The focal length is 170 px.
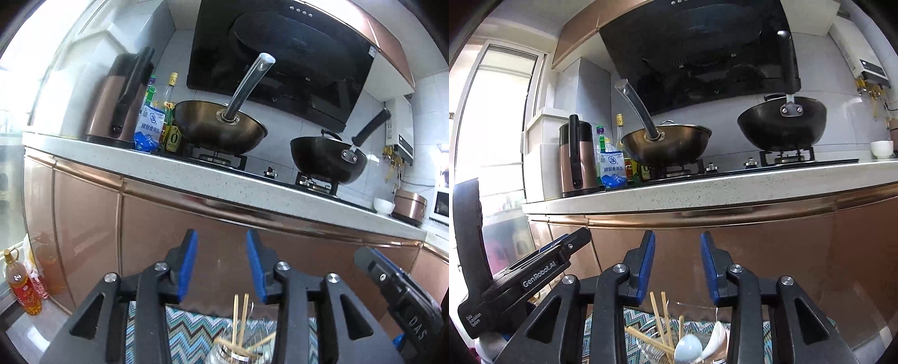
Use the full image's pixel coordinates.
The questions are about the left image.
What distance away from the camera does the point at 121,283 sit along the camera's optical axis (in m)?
0.066

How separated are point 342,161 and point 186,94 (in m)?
0.798

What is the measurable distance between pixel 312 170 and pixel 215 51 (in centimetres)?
67.0

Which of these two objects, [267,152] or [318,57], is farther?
[267,152]

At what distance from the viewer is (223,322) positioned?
12.63 inches

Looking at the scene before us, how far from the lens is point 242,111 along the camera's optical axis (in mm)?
829

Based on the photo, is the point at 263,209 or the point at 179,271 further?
the point at 263,209

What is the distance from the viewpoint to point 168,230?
1.004ft

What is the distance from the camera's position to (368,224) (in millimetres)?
297

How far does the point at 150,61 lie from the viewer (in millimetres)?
302

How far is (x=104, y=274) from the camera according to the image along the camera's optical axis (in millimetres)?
328

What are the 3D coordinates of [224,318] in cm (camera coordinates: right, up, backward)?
(0.6, -31.8, -33.3)

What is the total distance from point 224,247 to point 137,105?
0.417 m

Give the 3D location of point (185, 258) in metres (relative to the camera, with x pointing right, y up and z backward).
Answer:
(-0.021, -0.039, -0.089)

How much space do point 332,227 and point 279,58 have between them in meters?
0.602

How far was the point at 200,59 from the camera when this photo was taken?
0.647 meters

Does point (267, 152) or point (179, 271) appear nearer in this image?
point (179, 271)
